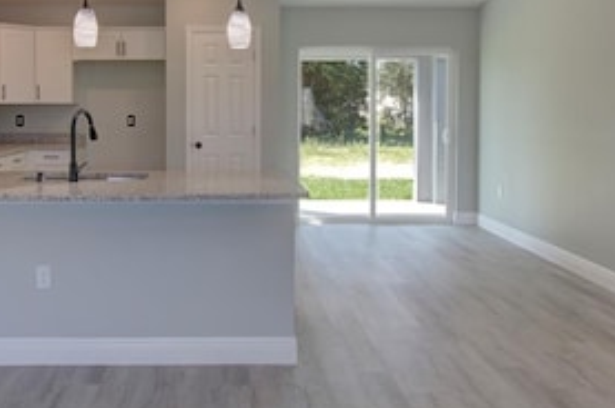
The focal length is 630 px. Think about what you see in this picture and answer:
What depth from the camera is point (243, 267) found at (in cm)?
329

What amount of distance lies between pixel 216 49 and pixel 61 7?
6.03 ft

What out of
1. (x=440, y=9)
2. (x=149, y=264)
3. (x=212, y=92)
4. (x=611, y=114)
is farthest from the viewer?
(x=440, y=9)

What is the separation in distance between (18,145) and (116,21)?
5.44 feet

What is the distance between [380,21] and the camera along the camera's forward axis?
6951 mm

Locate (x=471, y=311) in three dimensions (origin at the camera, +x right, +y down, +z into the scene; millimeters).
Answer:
(1038, 671, 4334)

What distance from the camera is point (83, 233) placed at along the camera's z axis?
10.3 ft

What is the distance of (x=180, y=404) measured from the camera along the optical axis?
113 inches

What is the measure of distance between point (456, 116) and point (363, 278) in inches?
119

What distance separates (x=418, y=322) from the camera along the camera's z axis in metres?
4.07

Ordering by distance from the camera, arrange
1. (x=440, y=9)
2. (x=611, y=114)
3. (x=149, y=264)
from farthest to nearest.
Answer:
(x=440, y=9), (x=611, y=114), (x=149, y=264)

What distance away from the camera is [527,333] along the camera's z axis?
3970 mm

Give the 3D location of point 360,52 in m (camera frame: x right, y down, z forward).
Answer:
(0.58, -1.74, 7.01)

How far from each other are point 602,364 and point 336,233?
11.0ft

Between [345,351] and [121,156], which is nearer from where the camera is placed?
[345,351]

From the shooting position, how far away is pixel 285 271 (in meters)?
3.32

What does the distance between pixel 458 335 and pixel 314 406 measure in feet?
4.21

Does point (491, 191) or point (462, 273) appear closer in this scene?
point (462, 273)

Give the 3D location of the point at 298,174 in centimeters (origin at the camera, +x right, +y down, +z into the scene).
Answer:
(-13, -37, 713)

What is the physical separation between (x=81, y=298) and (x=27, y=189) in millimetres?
679

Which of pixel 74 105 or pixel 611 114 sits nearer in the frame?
pixel 611 114

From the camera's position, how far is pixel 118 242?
10.4ft

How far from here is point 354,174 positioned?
7301 millimetres
